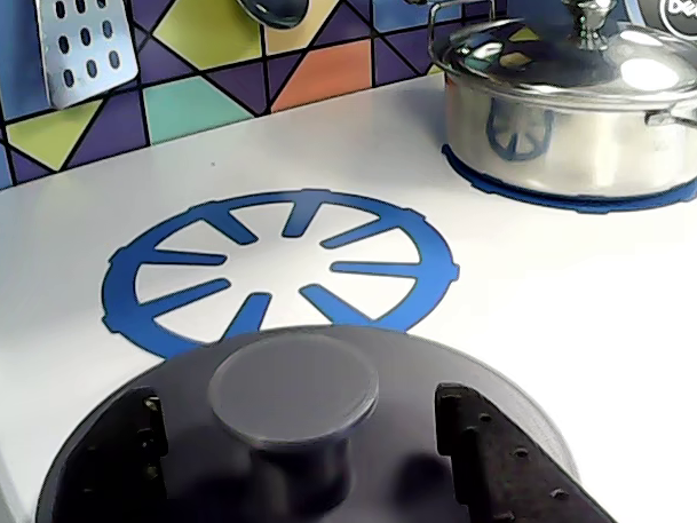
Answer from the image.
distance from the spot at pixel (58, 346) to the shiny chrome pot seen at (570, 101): 16 cm
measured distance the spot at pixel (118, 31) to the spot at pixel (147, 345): 14 cm
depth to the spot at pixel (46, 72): 26 cm
